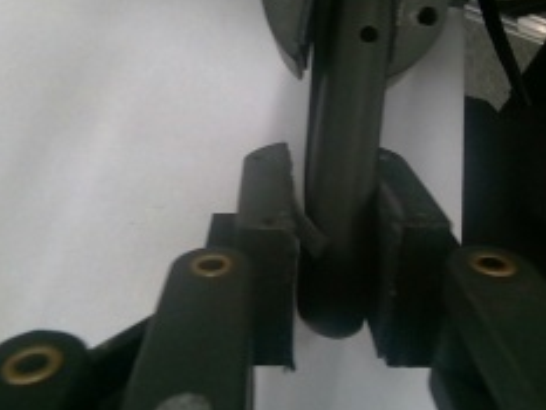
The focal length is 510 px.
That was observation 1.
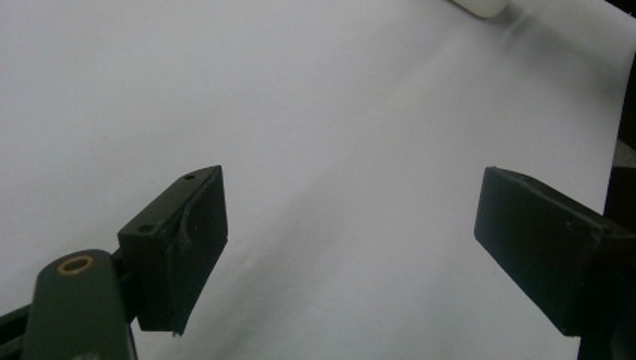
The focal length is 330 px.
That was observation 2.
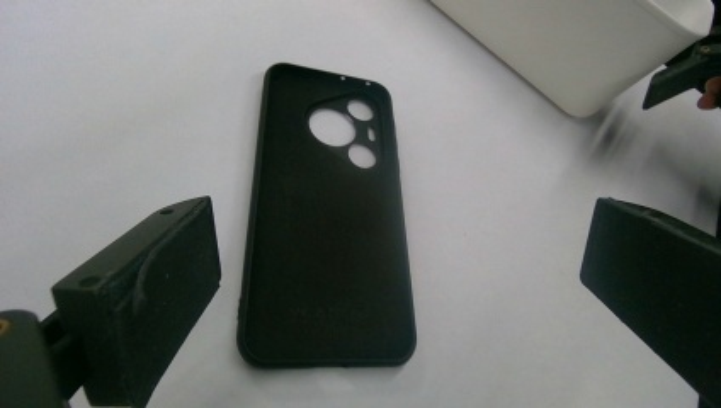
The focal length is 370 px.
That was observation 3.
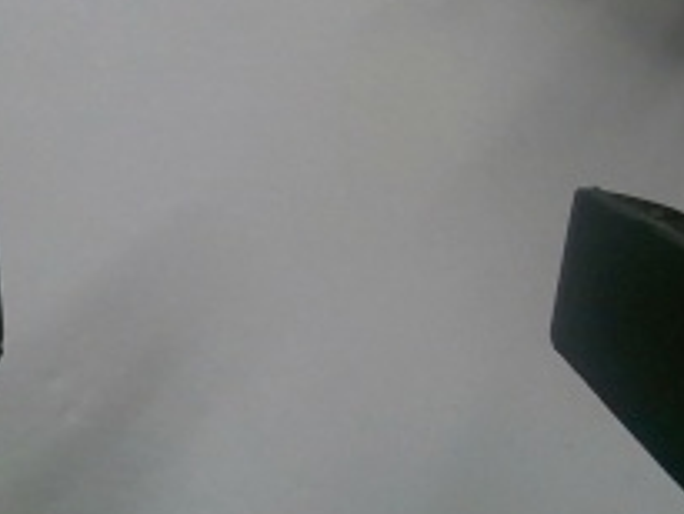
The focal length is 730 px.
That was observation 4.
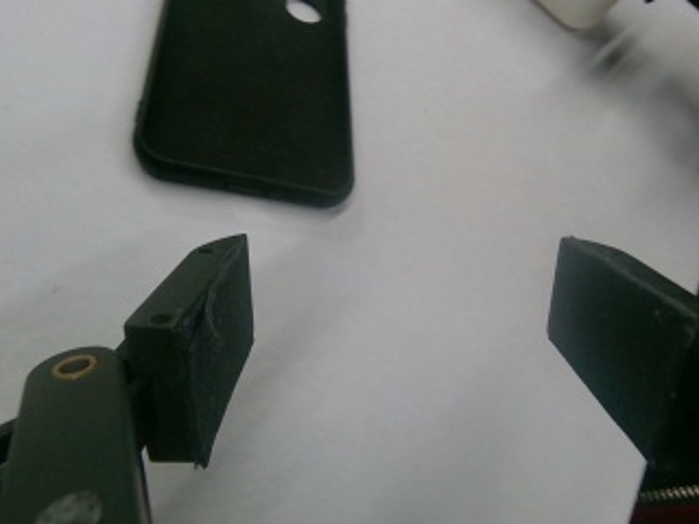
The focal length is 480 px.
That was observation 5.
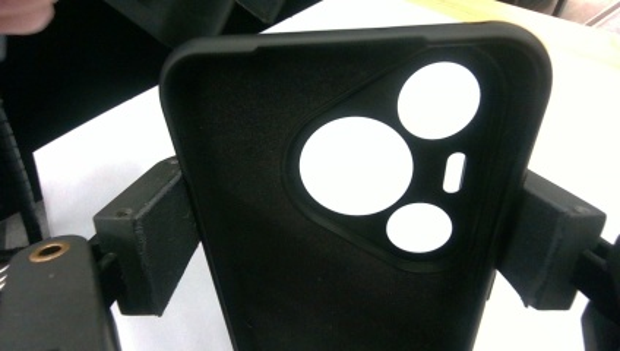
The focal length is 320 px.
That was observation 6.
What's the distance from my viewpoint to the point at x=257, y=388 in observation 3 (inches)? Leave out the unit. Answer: 5.8
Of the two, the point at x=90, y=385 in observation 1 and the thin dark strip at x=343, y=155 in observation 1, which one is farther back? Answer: thin dark strip at x=343, y=155 in observation 1
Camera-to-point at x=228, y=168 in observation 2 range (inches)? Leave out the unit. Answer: 6.7
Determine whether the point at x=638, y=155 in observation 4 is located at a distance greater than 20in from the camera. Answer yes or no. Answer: no
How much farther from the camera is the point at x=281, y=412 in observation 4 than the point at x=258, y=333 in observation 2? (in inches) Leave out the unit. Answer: 1.7
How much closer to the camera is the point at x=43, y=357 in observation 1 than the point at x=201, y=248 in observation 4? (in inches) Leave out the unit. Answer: 5.0
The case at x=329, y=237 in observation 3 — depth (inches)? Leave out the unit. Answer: 7.3
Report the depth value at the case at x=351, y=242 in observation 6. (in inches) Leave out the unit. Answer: 3.4
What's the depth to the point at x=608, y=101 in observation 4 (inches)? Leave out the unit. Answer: 12.1
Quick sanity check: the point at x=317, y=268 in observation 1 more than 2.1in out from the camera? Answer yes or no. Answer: yes
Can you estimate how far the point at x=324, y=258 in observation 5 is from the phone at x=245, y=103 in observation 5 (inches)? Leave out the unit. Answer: 2.8
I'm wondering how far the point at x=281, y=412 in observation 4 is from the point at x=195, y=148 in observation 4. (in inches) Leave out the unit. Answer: 3.1
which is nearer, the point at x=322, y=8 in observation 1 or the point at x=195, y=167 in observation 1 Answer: point at x=322, y=8 in observation 1
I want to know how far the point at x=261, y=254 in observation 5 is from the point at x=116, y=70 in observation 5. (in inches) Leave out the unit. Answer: 3.5
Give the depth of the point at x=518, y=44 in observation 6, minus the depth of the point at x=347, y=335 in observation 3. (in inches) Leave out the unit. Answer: -4.0
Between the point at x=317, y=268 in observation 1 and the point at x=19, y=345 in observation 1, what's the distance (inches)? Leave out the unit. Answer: 2.1
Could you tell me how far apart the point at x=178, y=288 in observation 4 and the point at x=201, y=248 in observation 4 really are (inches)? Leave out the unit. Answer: 0.6
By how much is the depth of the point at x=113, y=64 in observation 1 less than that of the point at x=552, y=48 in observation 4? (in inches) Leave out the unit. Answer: 2.0
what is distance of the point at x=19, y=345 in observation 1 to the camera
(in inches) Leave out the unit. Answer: 2.4
